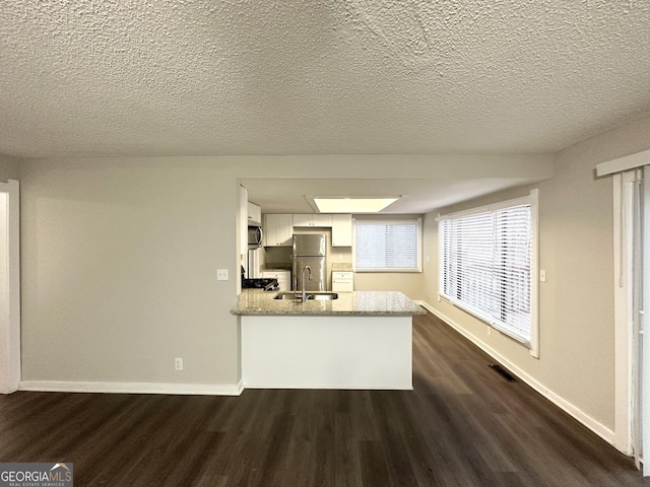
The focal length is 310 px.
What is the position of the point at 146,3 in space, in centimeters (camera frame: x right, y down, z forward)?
(-62, -84, 107)

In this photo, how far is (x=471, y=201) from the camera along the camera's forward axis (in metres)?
4.62

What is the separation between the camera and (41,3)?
108cm

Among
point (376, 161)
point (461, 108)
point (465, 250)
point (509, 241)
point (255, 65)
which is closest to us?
point (255, 65)

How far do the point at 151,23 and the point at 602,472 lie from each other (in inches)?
138

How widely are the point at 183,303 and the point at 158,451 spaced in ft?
4.05

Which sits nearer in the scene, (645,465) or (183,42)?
(183,42)

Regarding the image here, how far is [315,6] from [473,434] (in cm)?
291

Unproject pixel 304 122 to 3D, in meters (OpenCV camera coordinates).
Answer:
(-0.14, -0.84, 2.13)

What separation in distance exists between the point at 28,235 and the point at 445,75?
3.94m

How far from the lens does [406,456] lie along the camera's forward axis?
7.04 feet

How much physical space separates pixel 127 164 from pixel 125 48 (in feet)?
6.59

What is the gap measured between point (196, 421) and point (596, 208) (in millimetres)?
3671

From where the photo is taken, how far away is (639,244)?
2.09 m

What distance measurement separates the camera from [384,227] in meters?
6.88

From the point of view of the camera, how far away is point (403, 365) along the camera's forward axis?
3.13 meters

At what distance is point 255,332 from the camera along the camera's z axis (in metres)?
3.14

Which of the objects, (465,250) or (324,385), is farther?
(465,250)

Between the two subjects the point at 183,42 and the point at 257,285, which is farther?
the point at 257,285

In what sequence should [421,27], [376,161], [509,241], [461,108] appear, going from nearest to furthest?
[421,27]
[461,108]
[376,161]
[509,241]

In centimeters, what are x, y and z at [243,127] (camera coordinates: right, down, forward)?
(-60, -85, 224)

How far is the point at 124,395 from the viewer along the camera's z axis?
2.99 meters

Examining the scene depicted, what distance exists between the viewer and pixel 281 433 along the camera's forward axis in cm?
240
